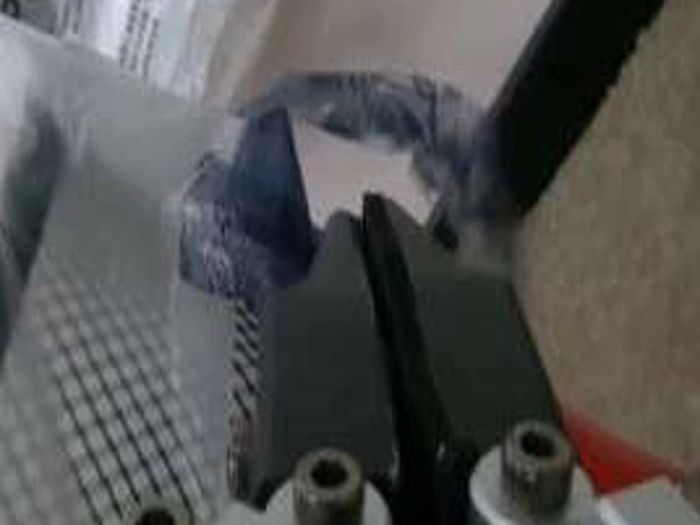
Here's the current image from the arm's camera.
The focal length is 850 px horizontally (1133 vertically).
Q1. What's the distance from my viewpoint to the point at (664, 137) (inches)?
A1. 17.0 in.

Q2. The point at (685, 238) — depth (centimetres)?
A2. 39.9 cm.

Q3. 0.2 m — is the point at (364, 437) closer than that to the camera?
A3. Yes.

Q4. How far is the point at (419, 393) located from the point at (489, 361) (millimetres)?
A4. 10 mm.

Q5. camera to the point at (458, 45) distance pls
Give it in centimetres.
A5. 47.7 cm.

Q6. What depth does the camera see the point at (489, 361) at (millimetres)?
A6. 112 mm.

